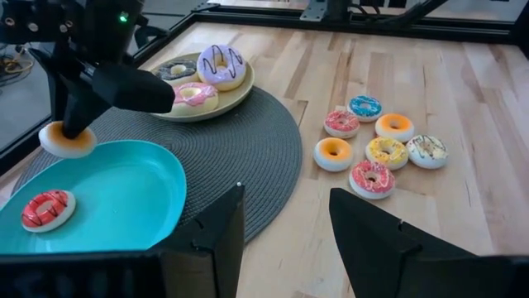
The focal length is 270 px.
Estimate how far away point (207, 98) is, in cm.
38.8
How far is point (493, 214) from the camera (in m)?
0.279
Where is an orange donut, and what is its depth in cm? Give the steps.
Position in the image: (393, 127)
Edges: (377, 121), (413, 132)
Apparent size = sqrt((413 - 377)^2 + (132 - 121)^2) = 38 px
Physical size ≈ 4.7 cm
Distance from the camera = focal length * physical size / apparent size = 270 * 4.7 / 38 = 33.4 cm
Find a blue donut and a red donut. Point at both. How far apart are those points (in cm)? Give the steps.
Blue donut: at (369, 111), depth ≈ 38.0 cm
Red donut: at (372, 178), depth ≈ 31.2 cm
Difference in the image plane ≈ 9.1 cm
Depth difference = 38.0 - 31.2 = 6.8 cm
Straight-line distance = sqrt(difference in the image plane^2 + depth difference^2) = sqrt(9.1^2 + 6.8^2) = 11.4 cm
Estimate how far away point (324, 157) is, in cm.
32.4
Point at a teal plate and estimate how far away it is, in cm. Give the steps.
Position in the image: (126, 181)
Edges: (9, 200), (185, 193)
Apparent size = sqrt((185 - 9)^2 + (200 - 193)^2) = 176 px
Physical size ≈ 19.4 cm
Distance from the camera = focal length * physical size / apparent size = 270 * 19.4 / 176 = 29.8 cm
